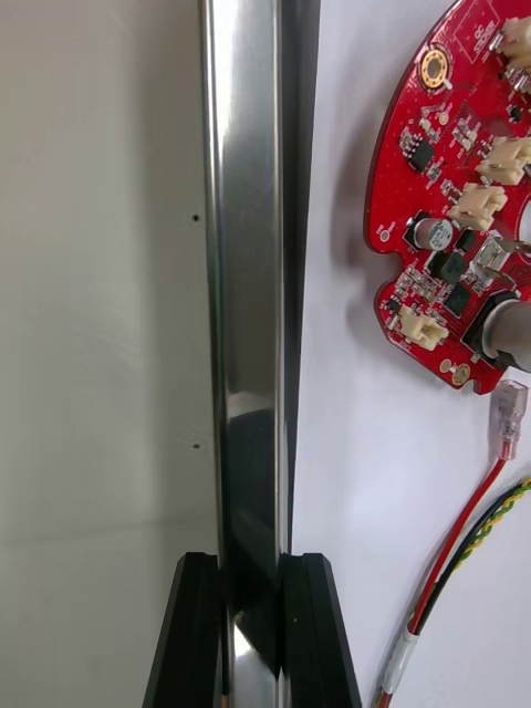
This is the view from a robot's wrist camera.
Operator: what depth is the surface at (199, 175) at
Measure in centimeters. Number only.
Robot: 12.4
